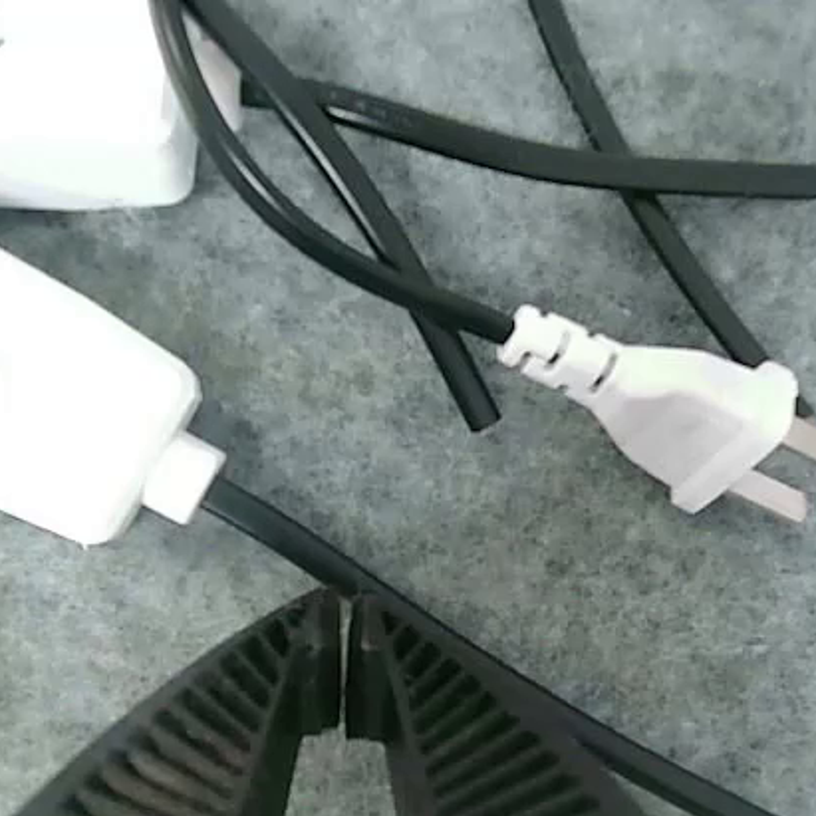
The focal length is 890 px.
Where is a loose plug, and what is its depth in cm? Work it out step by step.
Location: (691, 425)
Edges: (663, 482), (693, 351)
Apparent span = √((693 − 663)² + (482 − 351)²) = 134 px
True span ≈ 2.0 cm
Distance from the camera = focal length × true span / apparent span = 890 × 2.0 / 134 = 13.3 cm
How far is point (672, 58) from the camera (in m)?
0.147
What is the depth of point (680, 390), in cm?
12.2
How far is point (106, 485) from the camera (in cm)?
11.5
